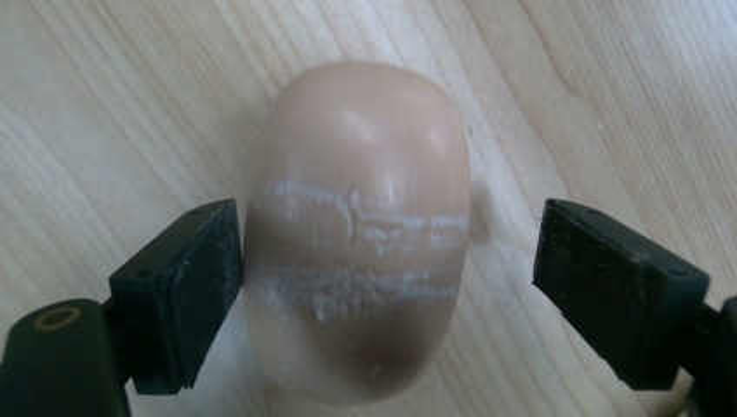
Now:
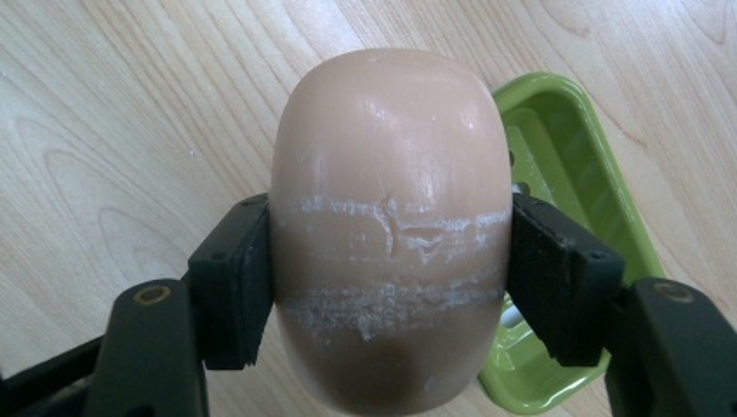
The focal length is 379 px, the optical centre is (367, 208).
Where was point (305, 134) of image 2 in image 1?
moved
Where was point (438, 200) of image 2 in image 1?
moved
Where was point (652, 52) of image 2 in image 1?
out of view
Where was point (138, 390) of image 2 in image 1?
on the gripper
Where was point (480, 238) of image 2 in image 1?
moved
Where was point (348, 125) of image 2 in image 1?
moved
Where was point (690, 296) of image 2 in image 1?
on the gripper
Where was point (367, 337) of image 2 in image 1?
moved
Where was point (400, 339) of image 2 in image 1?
moved
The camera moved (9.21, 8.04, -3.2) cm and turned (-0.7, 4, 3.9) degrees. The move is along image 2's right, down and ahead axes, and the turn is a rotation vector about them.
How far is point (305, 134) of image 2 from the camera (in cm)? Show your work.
In image 1: it moved, so can't triangulate
Depth ≈ 7.5 cm
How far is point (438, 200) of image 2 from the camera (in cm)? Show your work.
In image 1: it moved, so can't triangulate
Depth ≈ 7.2 cm
